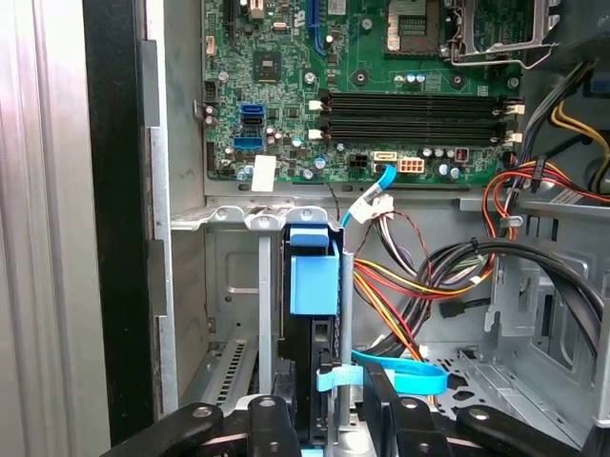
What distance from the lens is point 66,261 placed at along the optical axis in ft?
1.056

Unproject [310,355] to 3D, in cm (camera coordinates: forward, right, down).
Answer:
(17.4, 0.2, 5.7)

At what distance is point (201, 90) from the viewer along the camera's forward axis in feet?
0.924

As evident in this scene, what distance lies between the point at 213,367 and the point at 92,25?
231mm

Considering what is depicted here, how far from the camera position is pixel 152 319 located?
0.153m

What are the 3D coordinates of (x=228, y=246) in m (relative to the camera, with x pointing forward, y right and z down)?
(0.317, -0.064, 0.010)

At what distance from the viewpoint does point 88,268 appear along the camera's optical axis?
32.3cm

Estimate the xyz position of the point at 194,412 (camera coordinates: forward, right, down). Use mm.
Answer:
(103, -30, 49)

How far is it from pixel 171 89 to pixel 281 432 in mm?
201

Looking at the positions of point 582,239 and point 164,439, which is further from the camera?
point 582,239

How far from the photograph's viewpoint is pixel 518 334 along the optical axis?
10.75 inches

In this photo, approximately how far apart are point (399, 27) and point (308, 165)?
124 millimetres

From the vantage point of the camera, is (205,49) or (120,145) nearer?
(120,145)

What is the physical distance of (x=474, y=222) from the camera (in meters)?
0.317

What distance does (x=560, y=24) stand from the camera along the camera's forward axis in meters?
0.256

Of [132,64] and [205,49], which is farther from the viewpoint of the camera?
[205,49]

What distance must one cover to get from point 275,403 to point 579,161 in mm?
327

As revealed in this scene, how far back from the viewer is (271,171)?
9.32 inches

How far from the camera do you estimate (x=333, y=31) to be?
0.924 ft

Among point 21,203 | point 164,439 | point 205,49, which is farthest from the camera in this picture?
point 21,203

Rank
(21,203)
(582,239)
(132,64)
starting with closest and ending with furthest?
(132,64) → (582,239) → (21,203)

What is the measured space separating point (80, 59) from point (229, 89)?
12.8cm

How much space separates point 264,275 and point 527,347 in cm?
22.7
